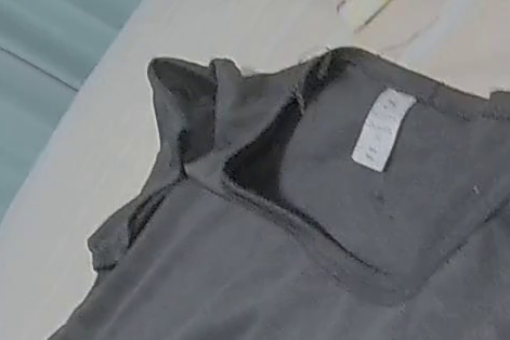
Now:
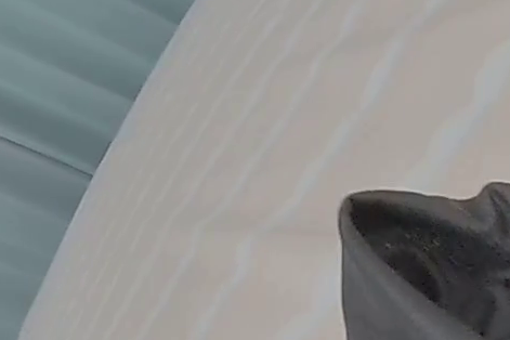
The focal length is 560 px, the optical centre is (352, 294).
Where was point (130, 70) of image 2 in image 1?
[118, 3]
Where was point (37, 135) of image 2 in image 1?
[33, 50]
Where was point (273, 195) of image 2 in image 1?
hidden
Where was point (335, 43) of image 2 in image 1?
out of view
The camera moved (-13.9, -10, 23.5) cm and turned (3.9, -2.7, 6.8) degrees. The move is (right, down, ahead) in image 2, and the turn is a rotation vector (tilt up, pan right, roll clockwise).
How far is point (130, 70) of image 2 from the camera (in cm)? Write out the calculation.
Same point in image 1: (118, 3)
Lens distortion: too large to triangulate
Depth by eye ≈ 120.9 cm
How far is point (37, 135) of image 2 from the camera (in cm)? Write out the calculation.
Same point in image 1: (33, 50)
Lens distortion: too large to triangulate
Depth by eye ≈ 121.8 cm
